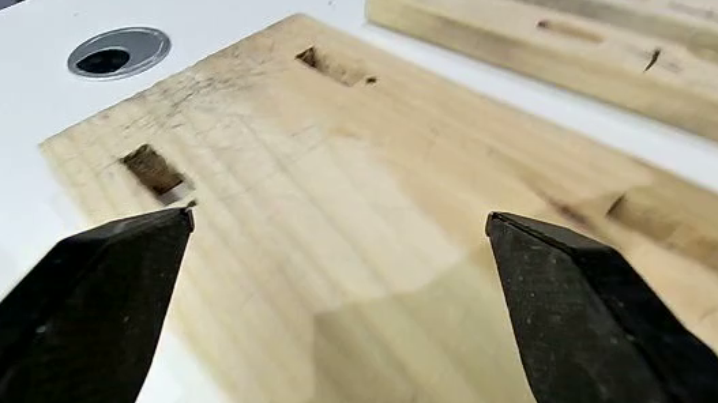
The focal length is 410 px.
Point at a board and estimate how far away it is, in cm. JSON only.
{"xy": [668, 82], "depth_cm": 17.8}
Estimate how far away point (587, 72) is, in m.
0.196
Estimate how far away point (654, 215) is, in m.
0.130
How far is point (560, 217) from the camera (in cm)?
13.1
